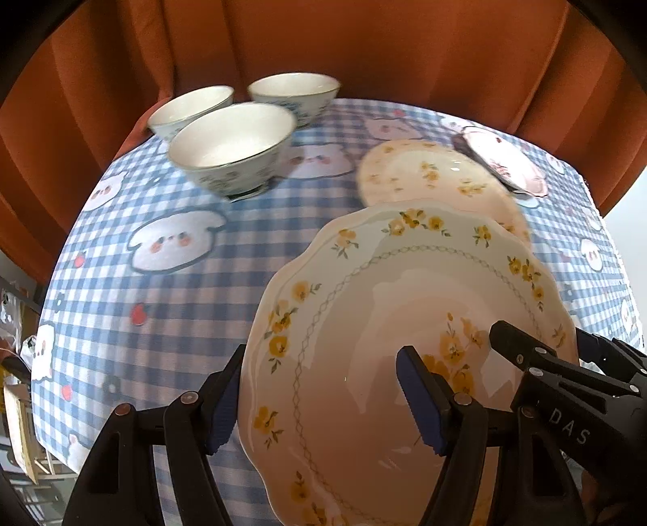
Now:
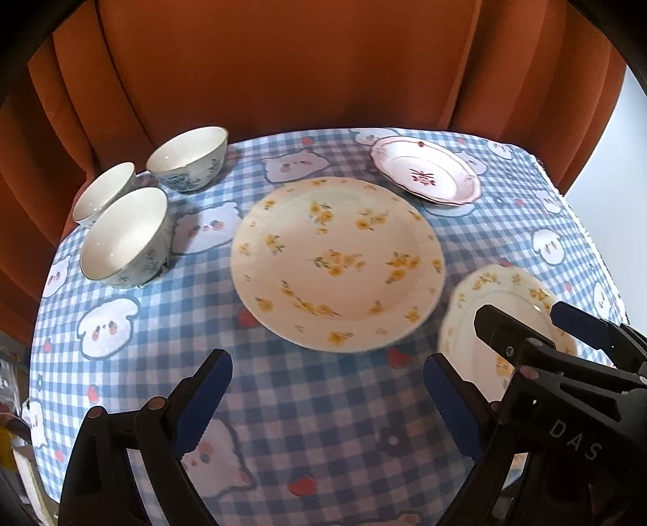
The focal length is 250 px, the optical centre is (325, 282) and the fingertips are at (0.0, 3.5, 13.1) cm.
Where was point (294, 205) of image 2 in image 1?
[408, 157]
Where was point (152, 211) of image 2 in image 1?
[275, 121]
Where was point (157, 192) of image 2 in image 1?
[278, 107]
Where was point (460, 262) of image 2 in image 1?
[533, 244]
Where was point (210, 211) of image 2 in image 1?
[313, 147]
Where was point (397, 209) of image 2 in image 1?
[493, 184]
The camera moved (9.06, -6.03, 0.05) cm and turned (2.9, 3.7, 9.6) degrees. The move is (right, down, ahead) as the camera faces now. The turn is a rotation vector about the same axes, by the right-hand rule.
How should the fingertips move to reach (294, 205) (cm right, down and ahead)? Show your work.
Same point in image 1: (408, 157)
Lens distortion: too large to triangulate
Depth ~ 26.5 cm
Right of the camera ~ -3.5 cm
Down from the camera ~ -8.5 cm
Offset = (right, down, depth) - fingertips = (-3.5, -8.5, 26.5) - (0.0, 3.5, 13.1) = (-3.5, -12.0, 13.4) cm
Would closing now pinch that exact spot? no
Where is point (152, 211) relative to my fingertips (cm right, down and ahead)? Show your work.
Same point in image 1: (275, 121)
Lens distortion: too large to triangulate
Depth ~ 22.5 cm
Right of the camera ~ -19.8 cm
Down from the camera ~ -8.1 cm
Offset = (right, down, depth) - fingertips = (-19.8, -8.1, 22.5) - (0.0, 3.5, 13.1) = (-19.8, -11.6, 9.4) cm
Would closing now pinch that exact spot? no
